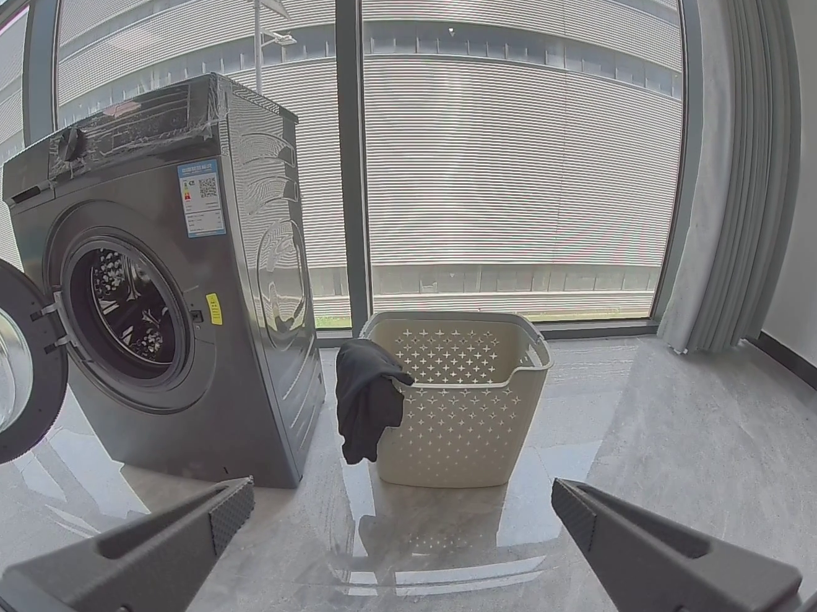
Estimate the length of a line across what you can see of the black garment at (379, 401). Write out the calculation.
Actual size ~ 11.6 cm
Edges: (337, 401), (403, 401)
Apparent size = 403 - 337 = 66 px
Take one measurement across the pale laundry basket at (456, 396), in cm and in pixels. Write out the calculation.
Actual size ~ 41.4 cm
Edges: (456, 311), (456, 487)
Apparent size = 487 - 311 = 176 px
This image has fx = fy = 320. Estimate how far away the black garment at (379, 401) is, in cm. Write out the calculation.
Depth = focal length * actual size / apparent size = 320 * 11.6 / 66 = 56.2 cm
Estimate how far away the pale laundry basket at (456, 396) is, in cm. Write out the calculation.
Depth = focal length * actual size / apparent size = 320 * 41.4 / 176 = 75.3 cm
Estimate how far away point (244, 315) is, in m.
0.49
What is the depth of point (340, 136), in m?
0.94
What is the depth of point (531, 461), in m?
0.75
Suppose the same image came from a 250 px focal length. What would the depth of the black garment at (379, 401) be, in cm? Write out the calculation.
Depth = focal length * actual size / apparent size = 250 * 11.6 / 66 = 43.9 cm
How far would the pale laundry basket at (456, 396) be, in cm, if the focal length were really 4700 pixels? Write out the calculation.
Depth = focal length * actual size / apparent size = 4700 * 41.4 / 176 = 1105.6 cm
